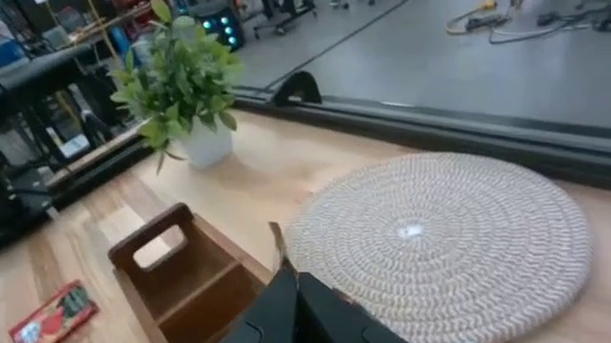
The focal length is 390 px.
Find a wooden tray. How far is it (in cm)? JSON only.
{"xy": [198, 298], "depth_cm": 24.1}
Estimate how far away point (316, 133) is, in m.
0.458
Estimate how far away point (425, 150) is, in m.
0.354
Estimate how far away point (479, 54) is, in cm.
239.9
